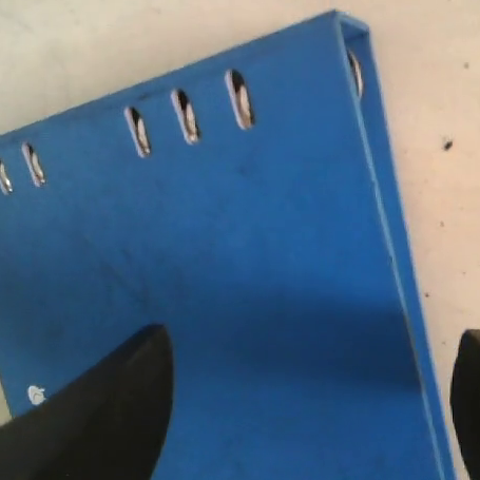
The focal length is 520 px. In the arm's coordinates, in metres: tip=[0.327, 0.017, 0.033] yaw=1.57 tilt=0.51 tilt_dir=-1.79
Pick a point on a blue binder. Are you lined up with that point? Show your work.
Blue binder: at (216, 203)
Spot straight below the gripper: (357, 323)
Gap right in the picture: about -0.045 m
Gap up in the picture: about 0.029 m
Picture right, in the arm's axes = (cos(yaw), sin(yaw)) = (cos(1.57), sin(1.57)) = (0.001, 1.000)
Picture up, in the arm's axes = (-sin(yaw), cos(yaw)) = (-1.000, 0.001)
Move = gap right * picture right + gap up * picture up = -0.045 * (0.001, 1.000) + 0.029 * (-1.000, 0.001) = (-0.029, -0.045) m
New position = tip + move = (0.327, 0.017) + (-0.029, -0.045) = (0.298, -0.028) m
Length of the move = sqrt((-0.029)^2 + (-0.045)^2) = 0.054 m
Lined up (within 0.02 m)? 0.054 >= 0.02, so no
